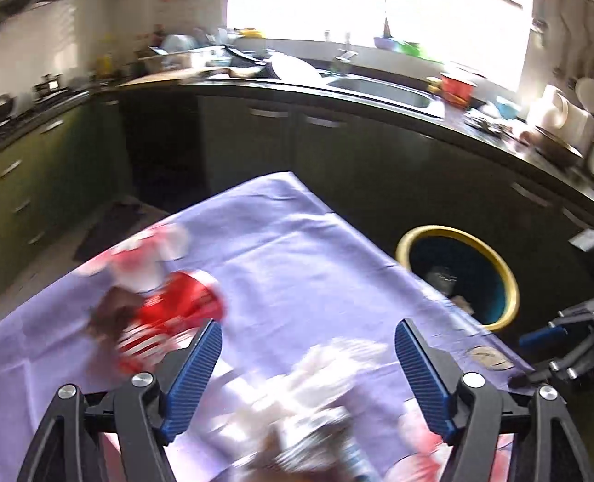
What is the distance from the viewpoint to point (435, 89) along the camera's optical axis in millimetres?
881

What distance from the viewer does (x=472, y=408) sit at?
0.180ft

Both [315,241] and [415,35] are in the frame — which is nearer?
[315,241]

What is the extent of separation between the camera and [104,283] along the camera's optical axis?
28.1 centimetres

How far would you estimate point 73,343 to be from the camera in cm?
22.8

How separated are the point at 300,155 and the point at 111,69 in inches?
67.66

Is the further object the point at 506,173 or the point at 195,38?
the point at 195,38

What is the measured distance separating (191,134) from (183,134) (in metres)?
0.046

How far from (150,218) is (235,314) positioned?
1460mm

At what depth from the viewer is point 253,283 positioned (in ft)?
1.037

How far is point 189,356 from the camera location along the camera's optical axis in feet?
0.278

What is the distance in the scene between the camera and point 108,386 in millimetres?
205

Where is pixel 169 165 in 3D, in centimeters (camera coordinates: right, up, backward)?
(-59.0, 35.3, -119.0)

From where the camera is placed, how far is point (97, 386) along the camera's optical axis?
20.3 centimetres

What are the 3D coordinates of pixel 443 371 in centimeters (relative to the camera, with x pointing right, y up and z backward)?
(4.6, -4.1, -7.4)

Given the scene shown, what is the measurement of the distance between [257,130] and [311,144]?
19.5 cm

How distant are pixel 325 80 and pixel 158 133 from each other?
747 millimetres

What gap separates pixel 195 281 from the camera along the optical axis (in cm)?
22.8

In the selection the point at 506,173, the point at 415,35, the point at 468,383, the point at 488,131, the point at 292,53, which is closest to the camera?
the point at 468,383

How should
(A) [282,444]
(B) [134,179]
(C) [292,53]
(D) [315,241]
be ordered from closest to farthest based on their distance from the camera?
1. (A) [282,444]
2. (D) [315,241]
3. (C) [292,53]
4. (B) [134,179]

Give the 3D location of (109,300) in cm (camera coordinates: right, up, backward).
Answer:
(-20.6, -6.3, -25.6)

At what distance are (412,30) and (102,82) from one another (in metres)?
1.768
